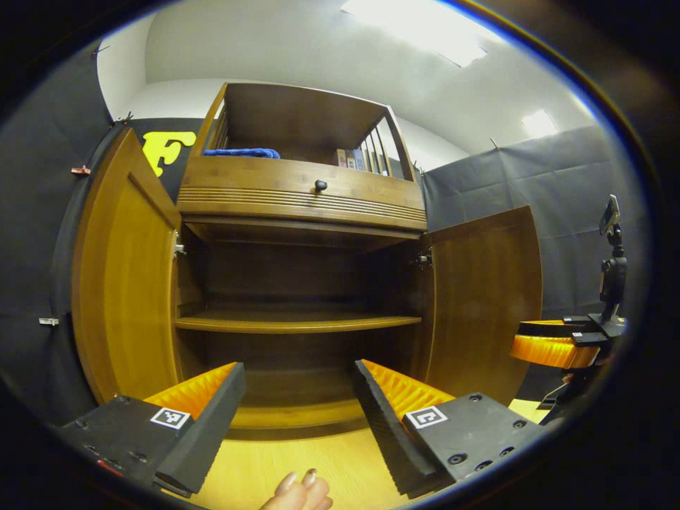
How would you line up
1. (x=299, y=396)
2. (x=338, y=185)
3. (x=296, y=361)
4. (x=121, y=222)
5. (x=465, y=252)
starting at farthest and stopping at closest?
(x=296, y=361) → (x=299, y=396) → (x=338, y=185) → (x=465, y=252) → (x=121, y=222)

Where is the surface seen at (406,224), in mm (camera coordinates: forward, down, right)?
(522, -82, 160)

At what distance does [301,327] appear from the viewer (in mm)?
401

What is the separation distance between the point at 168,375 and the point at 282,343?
1.672 ft

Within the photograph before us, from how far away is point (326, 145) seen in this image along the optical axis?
0.927 metres

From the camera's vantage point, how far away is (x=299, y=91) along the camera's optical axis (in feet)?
1.926

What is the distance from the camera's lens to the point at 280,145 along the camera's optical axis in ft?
2.875

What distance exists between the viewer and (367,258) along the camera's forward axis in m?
0.824

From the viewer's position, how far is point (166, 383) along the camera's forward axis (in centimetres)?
21.7

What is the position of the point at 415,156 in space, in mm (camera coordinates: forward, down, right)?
(2172, -1201, 871)

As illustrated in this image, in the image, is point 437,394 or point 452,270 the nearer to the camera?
point 437,394

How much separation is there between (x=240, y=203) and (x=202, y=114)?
1.041m

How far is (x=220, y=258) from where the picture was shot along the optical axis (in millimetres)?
691

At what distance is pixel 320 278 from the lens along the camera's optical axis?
800mm

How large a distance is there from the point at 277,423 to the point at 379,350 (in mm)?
422

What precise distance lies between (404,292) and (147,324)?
581mm

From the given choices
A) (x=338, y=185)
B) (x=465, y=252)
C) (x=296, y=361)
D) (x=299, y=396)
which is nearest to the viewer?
(x=465, y=252)

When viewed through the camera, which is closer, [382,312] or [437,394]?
[437,394]

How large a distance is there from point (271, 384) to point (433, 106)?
3.175 meters

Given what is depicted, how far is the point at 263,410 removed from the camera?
44.0cm

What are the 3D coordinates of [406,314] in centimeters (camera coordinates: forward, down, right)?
(58.3, 18.1, 18.6)

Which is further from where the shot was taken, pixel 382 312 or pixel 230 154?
pixel 382 312

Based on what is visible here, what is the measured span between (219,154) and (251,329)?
0.455m
